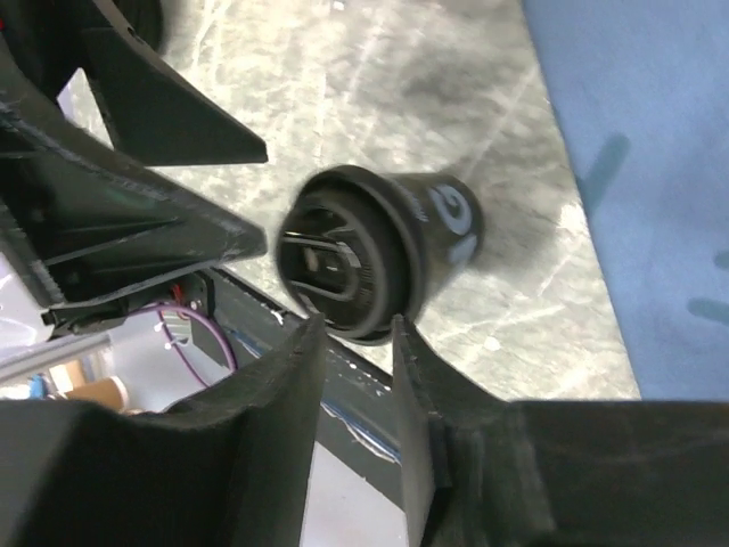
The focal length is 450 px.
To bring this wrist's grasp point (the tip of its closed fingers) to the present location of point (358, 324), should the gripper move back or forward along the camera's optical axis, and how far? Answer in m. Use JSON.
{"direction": "forward", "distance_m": 0.059}

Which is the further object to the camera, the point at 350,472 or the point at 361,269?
the point at 350,472

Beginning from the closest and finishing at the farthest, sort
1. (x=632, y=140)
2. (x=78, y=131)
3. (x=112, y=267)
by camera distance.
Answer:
(x=78, y=131) → (x=112, y=267) → (x=632, y=140)

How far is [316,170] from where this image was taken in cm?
35.2

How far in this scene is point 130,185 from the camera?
0.16 meters

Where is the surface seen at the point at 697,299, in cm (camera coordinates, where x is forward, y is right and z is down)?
(20.2, 14.8, 1.3)

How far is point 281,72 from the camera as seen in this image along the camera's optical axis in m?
0.35

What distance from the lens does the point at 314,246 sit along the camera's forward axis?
0.21 m

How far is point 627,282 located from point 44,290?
0.25 m

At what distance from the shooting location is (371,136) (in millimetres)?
308

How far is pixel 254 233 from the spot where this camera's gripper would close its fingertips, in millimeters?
68

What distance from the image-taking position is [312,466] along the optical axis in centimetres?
47.5

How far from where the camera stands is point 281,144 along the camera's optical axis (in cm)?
37.0

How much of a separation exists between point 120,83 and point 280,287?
24.6cm

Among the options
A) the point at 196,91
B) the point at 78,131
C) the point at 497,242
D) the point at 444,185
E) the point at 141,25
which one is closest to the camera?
the point at 78,131

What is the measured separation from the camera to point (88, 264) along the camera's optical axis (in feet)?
0.57

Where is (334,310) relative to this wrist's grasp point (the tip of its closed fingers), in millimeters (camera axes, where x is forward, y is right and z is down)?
(67, -14, 1)

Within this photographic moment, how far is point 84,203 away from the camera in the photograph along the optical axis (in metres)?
0.16

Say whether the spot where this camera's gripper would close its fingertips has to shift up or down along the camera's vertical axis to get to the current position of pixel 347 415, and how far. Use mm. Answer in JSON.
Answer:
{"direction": "down", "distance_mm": 115}

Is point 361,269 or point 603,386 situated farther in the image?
point 603,386

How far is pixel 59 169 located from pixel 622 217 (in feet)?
0.76

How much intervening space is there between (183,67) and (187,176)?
10.9 centimetres

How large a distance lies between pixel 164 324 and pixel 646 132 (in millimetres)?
602

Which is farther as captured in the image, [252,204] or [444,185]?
[252,204]

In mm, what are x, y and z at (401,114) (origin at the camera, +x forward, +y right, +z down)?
(288, 18, -101)

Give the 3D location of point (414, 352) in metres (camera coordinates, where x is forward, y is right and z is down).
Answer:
(0.109, 0.010, 0.020)

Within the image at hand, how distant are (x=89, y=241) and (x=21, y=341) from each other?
14.33 inches
